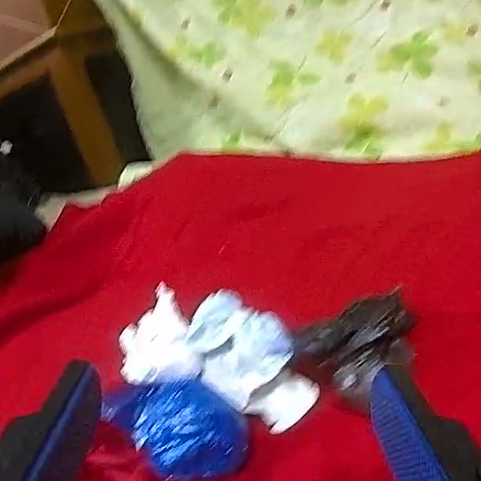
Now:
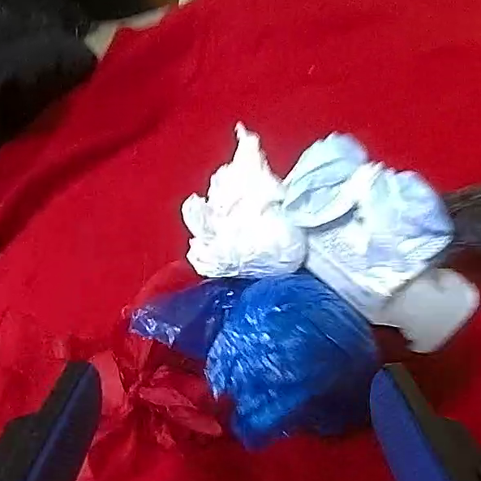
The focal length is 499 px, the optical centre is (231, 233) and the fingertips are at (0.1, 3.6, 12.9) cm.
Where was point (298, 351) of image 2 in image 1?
[192, 417]
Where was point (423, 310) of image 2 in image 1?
[278, 404]
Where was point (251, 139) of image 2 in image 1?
[167, 294]
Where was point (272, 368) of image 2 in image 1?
[180, 431]
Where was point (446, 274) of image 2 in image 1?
[298, 379]
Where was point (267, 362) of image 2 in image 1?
[177, 426]
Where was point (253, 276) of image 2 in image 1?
[165, 381]
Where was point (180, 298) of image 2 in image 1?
[116, 391]
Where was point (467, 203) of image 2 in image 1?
[308, 332]
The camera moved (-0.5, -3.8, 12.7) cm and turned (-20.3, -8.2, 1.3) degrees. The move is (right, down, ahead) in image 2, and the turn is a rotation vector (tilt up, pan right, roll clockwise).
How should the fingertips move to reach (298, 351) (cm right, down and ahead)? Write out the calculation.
Match in image 1: (192, 417)
Lens distortion: too large to triangulate
Depth by eye: about 17.2 cm
Right of the camera: about 2.4 cm
Down from the camera: about 4.2 cm
From the fingertips = (right, down, depth) - fingertips = (2.4, 4.2, 17.2) - (0.1, 3.6, 12.9) = (2.3, 0.6, 4.3) cm
Between the fingers? no
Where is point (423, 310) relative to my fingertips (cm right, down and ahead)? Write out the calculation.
Match in image 1: (278, 404)
Lens distortion: large, but it mostly cancels out here
Without the rotation = (278, 404) rotated by (20.3, 8.2, -1.3) degrees = (349, 221)
Shift in y = 221 - 310 = -89 px
Pixels from centre = 221 - 233 = -12 px
Depth = (focal length * move down - pixels from centre * move ahead) / shift = (499 * (-3.8) - (-12) * 12.7) / (-89) = (-1896.2 - (-152.4)) / (-89) = -1743.8 / (-89) = 19.6 cm
Right of the camera: about 8.1 cm
Down from the camera: about 3.2 cm
From the fingertips = (right, down, depth) - fingertips = (8.1, 3.2, 19.6) - (0.1, 3.6, 12.9) = (8.0, -0.4, 6.7) cm
Between the fingers? no
